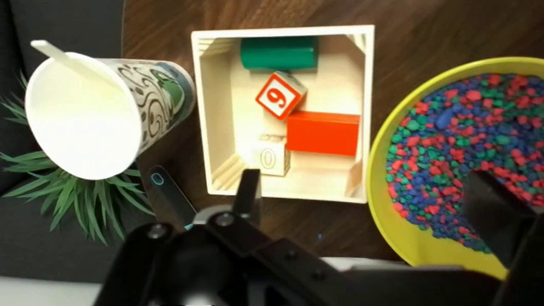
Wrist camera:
camera range to the wooden box at (282, 33) (inches):
10.6
the paper cup at (160, 91) to point (377, 85) dist (inches):
6.9
depth reading for point (66, 288) (inches):
47.0
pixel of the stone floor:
stone floor not visible
Euclidean distance point (122, 259) to point (175, 295) (inches):
0.8
